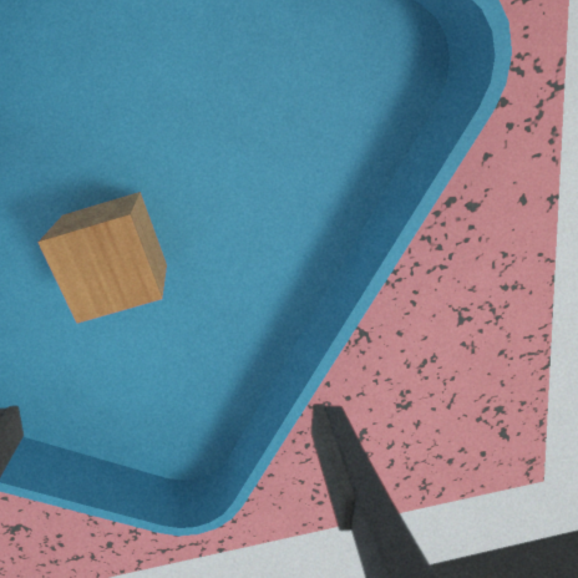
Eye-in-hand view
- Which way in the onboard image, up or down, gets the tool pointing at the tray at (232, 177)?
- The gripper, to aim squarely at the tray at (232, 177), must move in the image up.
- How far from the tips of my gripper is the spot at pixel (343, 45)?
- The distance from the fingertips to the spot at pixel (343, 45) is 7.0 in.
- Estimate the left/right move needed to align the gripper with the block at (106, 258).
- Taken left-right from the claw, the block at (106, 258) is located 1.4 in left.
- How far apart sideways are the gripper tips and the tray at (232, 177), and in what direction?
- The side offset from the fingertips to the tray at (232, 177) works out to 0.7 in right.
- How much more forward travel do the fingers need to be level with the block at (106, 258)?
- The forward distance from the fingertips along the approach axis to the block at (106, 258) is 4.0 in.
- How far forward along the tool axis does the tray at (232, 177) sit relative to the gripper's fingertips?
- Along the tool axis, the tray at (232, 177) sits beyond the tool tip by 5.6 in.
